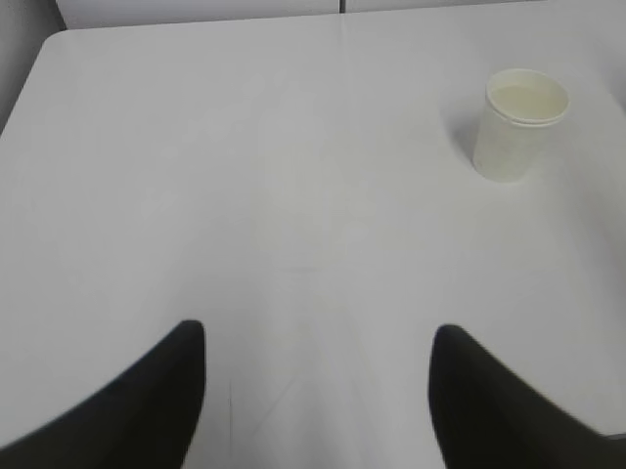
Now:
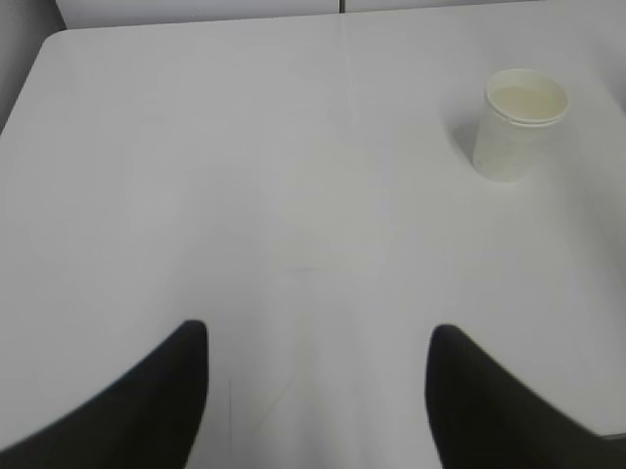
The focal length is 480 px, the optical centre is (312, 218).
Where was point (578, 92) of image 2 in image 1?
[579, 92]
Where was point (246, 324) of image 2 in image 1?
[247, 325]
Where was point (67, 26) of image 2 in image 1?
[67, 27]
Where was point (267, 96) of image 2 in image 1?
[267, 96]
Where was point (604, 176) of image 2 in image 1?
[605, 176]
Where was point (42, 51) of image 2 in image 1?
[42, 51]
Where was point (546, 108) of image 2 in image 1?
[547, 108]
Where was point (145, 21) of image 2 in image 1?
[145, 22]
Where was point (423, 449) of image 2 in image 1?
[423, 450]
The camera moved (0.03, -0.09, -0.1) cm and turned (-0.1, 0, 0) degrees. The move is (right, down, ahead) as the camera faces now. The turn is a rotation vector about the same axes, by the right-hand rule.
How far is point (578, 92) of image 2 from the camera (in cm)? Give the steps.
Match in image 1: (579, 92)
Lens distortion: small
With the camera's turn undone = (579, 92) rotated by (0.1, 0, 0) degrees = (579, 91)
Shift in x = 579 - 578 = 1 px, too small to triangulate
Depth by eye ≈ 54.9 cm
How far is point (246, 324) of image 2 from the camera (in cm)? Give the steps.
Match in image 1: (247, 325)
Lens distortion: small
With the camera's turn undone = (247, 325) rotated by (0.1, 0, 0) degrees = (247, 324)
Shift in x = 247 - 246 = 1 px, too small to triangulate
Depth by eye ≈ 38.0 cm
